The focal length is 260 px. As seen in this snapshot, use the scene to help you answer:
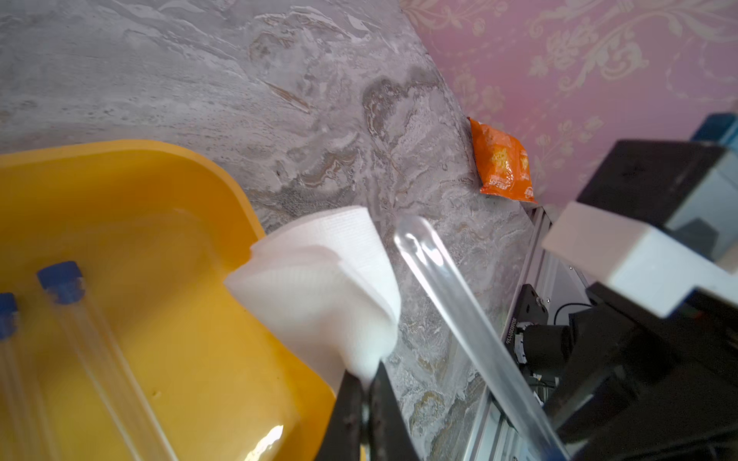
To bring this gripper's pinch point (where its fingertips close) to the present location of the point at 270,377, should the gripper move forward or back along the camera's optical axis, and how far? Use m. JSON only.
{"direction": "forward", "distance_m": 0.101}

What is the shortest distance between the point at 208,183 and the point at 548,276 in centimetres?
57.8

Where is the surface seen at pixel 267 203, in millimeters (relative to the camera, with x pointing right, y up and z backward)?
(-89, 20, -234)

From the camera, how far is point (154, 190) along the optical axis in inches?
6.60

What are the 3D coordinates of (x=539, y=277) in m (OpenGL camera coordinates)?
(0.324, -0.089, -0.481)

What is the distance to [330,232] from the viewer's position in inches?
3.33

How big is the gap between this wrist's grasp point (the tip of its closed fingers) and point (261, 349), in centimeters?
13.5

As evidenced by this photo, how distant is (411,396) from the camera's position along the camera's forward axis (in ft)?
0.870

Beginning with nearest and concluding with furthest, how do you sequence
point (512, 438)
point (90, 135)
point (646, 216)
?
point (646, 216) < point (90, 135) < point (512, 438)

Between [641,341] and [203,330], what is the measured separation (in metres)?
0.250

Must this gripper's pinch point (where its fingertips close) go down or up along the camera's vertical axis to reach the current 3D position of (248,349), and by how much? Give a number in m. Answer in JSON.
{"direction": "down", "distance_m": 0.036}

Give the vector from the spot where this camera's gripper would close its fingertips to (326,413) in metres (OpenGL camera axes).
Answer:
(-0.027, -0.069, -0.081)

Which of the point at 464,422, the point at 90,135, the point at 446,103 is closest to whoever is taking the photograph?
the point at 90,135

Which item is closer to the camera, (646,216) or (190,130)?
(646,216)

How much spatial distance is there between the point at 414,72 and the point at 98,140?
0.404 metres

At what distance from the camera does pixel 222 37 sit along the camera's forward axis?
251 millimetres

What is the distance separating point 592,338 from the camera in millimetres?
133

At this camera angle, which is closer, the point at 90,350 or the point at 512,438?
the point at 90,350

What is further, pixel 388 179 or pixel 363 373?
pixel 388 179

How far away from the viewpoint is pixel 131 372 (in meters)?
0.157

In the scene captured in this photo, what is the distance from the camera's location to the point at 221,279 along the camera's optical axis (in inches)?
7.66

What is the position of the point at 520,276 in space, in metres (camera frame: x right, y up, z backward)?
(0.266, -0.081, -0.444)

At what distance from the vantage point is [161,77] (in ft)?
0.696

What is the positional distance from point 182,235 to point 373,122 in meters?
0.247

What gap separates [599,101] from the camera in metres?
0.431

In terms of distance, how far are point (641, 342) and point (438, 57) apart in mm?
559

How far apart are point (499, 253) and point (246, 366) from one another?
0.392 m
